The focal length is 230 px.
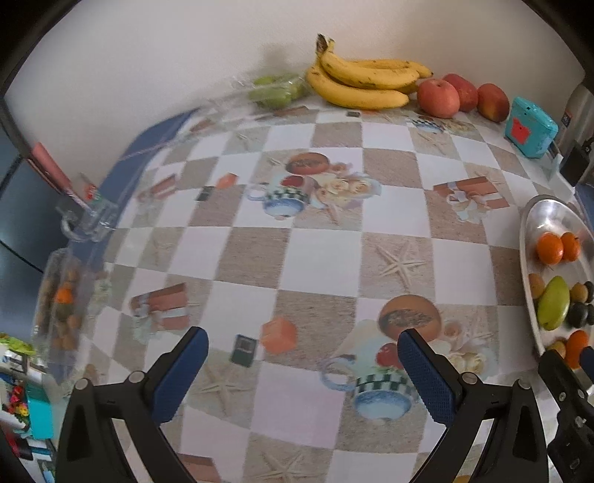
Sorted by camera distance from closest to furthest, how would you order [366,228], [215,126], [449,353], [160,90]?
[449,353]
[366,228]
[215,126]
[160,90]

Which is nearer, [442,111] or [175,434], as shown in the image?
[175,434]

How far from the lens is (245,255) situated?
0.212m

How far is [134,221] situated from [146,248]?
8.2 centimetres

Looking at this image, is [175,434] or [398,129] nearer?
[175,434]

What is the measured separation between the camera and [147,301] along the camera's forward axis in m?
0.212

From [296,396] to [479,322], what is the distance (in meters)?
0.160

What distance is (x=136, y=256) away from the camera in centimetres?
24.7

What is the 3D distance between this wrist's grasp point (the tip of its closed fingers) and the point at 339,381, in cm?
6.2

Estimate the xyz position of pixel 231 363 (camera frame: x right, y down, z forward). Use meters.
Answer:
(-0.057, 0.084, 0.169)

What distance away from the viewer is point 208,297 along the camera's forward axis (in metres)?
0.200

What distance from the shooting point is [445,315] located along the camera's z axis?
0.153 metres

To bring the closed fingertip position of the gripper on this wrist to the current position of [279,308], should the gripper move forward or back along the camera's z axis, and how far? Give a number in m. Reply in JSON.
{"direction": "forward", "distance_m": 0.053}

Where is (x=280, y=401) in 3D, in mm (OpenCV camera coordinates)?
(-15, 106, 149)

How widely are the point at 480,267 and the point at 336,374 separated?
0.159 meters

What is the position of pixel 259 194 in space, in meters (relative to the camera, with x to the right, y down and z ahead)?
(-0.047, -0.075, 0.246)

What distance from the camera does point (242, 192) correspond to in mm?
253

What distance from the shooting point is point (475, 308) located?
5.85 inches

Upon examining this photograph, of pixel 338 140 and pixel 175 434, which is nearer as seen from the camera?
pixel 175 434

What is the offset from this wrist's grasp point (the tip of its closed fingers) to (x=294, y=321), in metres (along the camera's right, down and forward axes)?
(-0.004, 0.013, 0.046)

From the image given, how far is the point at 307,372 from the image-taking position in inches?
6.13

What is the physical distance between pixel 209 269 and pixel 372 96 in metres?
0.331

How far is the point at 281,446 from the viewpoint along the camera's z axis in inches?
5.19

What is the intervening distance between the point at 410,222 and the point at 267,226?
0.459 ft

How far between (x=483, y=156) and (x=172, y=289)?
1.388 feet

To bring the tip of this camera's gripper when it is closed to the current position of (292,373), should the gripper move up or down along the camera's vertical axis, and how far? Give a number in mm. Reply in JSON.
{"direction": "down", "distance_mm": 50}

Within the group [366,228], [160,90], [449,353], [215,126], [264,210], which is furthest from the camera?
[160,90]
